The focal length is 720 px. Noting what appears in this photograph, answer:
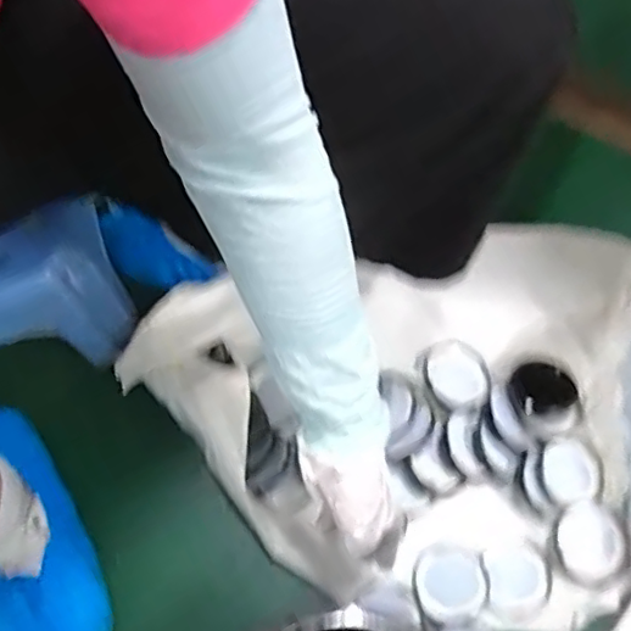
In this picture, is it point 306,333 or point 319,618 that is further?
point 319,618

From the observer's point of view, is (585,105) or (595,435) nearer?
(585,105)

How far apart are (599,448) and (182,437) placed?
1.325ft

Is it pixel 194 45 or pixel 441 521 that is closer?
pixel 194 45

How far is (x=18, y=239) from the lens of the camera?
1.755ft

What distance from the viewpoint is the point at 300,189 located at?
0.343 metres

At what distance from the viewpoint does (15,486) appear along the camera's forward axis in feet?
1.850

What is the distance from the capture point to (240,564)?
0.690m

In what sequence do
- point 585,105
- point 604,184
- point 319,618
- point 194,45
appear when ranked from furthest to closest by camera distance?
1. point 604,184
2. point 319,618
3. point 585,105
4. point 194,45

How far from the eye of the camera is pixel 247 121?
316 millimetres

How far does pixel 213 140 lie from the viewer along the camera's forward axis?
12.51 inches

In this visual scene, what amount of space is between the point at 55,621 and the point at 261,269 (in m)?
0.374

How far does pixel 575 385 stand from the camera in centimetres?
69.9

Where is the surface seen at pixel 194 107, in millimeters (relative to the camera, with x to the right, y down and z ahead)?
(-51, -87, 309)

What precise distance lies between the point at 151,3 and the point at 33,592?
0.474m

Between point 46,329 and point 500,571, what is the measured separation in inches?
17.62

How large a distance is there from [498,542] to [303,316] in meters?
0.382

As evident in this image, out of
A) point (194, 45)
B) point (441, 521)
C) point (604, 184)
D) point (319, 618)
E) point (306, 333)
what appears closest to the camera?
point (194, 45)

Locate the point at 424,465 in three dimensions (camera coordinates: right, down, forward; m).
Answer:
(0.097, 0.136, 0.647)

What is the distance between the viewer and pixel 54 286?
55.8 centimetres

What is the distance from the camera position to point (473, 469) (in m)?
0.651

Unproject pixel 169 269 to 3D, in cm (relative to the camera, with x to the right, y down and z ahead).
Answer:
(-13.2, -4.0, 65.0)

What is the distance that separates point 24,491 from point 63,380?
0.154m
